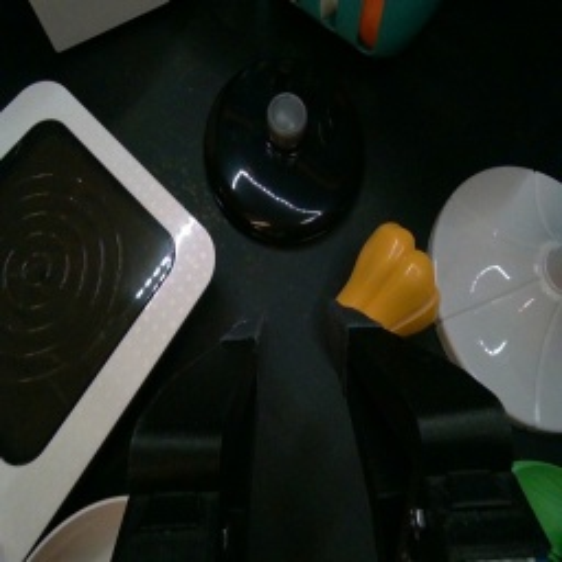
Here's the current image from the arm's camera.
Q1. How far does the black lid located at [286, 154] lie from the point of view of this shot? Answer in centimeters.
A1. 22.5 cm or so.

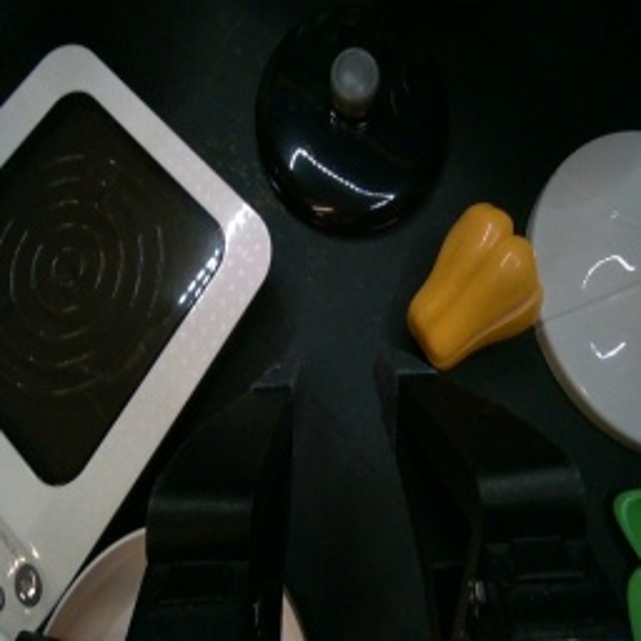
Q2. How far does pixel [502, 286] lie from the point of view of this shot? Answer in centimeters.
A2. 17.4 cm or so.

